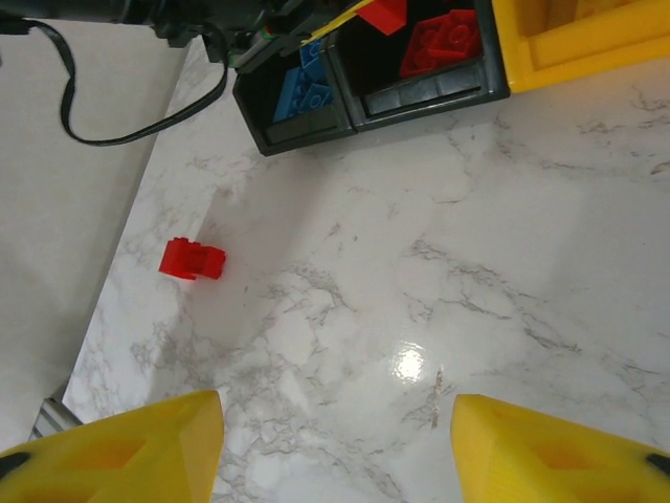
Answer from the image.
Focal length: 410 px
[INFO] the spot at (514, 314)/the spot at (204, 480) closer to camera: the spot at (204, 480)
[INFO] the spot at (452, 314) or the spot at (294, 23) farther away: the spot at (452, 314)
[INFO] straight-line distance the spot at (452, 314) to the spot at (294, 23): 18.8 centimeters
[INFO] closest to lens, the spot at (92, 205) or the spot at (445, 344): the spot at (445, 344)
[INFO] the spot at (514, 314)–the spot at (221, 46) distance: 21.4 centimeters
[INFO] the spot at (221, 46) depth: 20.2 centimeters
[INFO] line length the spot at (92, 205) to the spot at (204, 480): 72.8 centimeters
